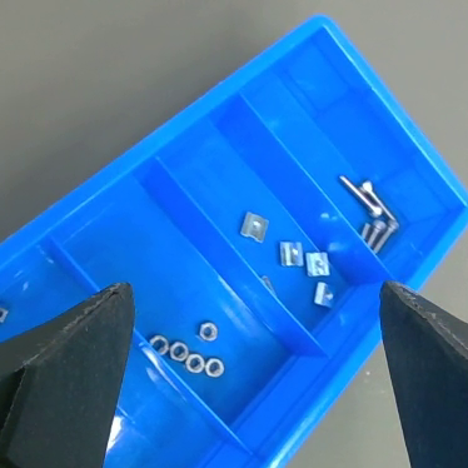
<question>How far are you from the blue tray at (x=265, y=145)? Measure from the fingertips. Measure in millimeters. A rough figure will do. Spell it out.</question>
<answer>two hundred thirty-eight millimetres</answer>
